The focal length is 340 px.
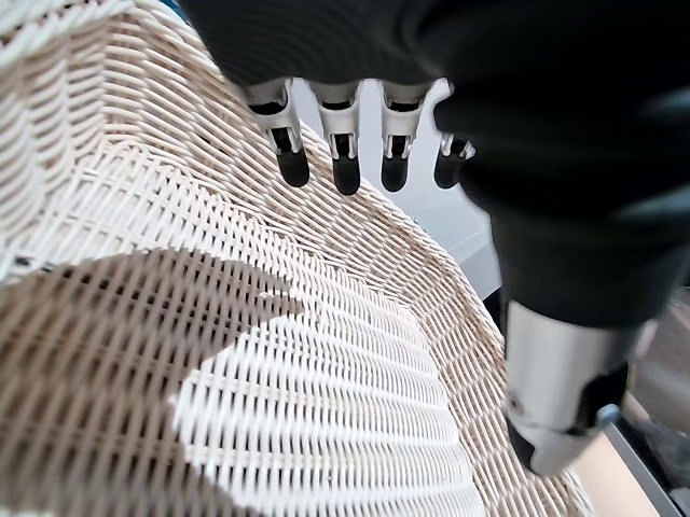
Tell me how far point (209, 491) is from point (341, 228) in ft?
0.595

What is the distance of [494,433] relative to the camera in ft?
0.823

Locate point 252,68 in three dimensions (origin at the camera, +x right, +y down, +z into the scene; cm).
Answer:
(-2.2, -4.6, 7.5)

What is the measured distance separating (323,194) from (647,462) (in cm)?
47.8

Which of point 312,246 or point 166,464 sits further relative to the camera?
point 312,246

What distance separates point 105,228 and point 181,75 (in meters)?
0.090

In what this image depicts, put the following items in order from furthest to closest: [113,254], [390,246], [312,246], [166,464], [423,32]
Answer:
[390,246], [312,246], [113,254], [166,464], [423,32]

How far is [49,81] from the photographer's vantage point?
0.376ft

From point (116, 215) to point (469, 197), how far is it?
0.508ft

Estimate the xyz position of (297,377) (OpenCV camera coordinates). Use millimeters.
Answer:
(-29, 52, 177)

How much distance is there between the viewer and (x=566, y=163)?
1.85 inches

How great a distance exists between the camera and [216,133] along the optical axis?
193 millimetres

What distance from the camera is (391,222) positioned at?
0.266m

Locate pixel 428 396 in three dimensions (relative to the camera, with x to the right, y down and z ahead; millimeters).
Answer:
(57, 90, 256)

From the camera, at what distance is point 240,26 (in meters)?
0.065

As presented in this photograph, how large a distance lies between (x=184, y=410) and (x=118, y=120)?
14.6cm

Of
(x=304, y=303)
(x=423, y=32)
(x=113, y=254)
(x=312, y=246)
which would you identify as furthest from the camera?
(x=312, y=246)

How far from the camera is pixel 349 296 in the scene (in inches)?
10.16

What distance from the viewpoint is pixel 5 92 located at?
0.309 feet

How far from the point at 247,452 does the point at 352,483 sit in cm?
5.8

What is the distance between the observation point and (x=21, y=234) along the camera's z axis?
0.118 meters

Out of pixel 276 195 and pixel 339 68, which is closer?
pixel 339 68

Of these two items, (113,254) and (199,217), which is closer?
(113,254)
